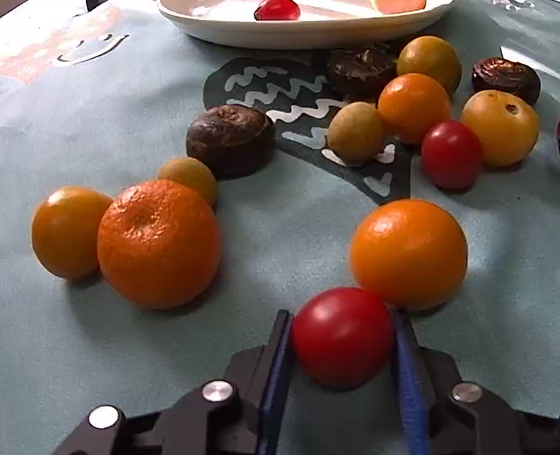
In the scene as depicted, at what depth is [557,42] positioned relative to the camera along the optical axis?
24.2cm

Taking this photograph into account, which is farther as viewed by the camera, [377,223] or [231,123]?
[231,123]

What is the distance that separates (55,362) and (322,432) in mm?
106

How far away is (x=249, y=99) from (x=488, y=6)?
26.7cm

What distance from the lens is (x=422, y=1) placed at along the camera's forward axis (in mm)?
244

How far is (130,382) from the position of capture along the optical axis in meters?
0.122

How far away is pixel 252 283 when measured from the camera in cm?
14.4

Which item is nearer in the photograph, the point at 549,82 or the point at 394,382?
the point at 394,382

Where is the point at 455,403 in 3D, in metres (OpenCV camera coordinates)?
(0.036, 0.039, 0.070)

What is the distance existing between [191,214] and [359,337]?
0.219 ft

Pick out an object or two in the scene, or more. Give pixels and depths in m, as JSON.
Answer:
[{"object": "large mandarin", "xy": [158, 243], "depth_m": 0.118}, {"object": "orange", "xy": [407, 253], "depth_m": 0.108}, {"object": "yellow-orange fruit", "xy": [67, 231], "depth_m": 0.134}, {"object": "small red tomato", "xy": [342, 335], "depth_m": 0.101}, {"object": "cherry tomato", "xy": [277, 9], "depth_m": 0.235}]

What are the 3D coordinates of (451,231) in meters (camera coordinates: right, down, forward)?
(0.054, 0.001, 0.112)

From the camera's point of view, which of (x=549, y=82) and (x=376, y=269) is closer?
(x=376, y=269)

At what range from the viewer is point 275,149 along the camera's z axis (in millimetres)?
190

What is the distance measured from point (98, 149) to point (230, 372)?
16.7 cm

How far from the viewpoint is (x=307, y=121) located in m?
0.201

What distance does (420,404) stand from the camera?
0.072 metres

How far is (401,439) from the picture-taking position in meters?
0.101
